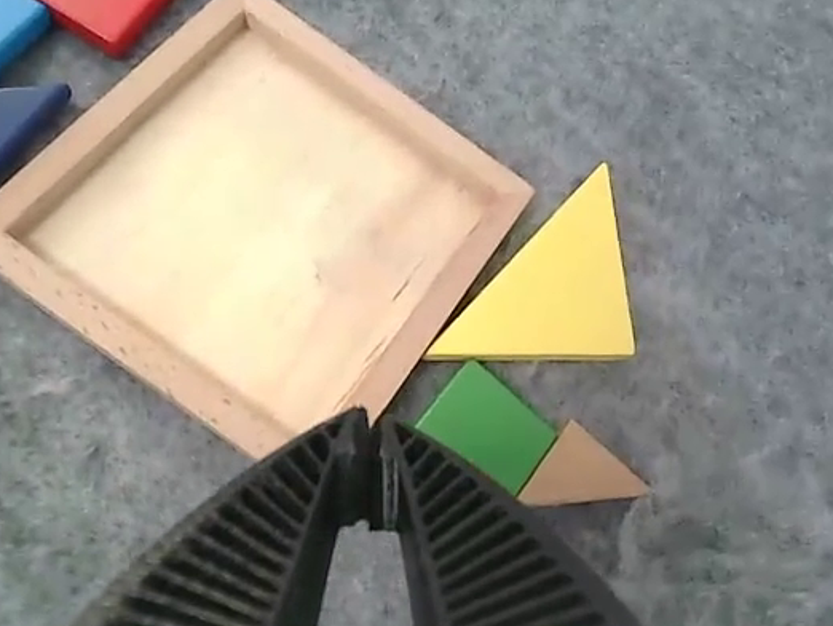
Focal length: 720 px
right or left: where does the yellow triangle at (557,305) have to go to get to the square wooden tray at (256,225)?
Left

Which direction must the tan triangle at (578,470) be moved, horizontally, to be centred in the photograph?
Left

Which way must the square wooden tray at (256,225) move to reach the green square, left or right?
Right

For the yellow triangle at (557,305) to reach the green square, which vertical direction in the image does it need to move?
Down

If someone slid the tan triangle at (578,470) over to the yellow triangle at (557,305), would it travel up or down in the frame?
Up

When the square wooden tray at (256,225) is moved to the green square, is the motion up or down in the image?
Down

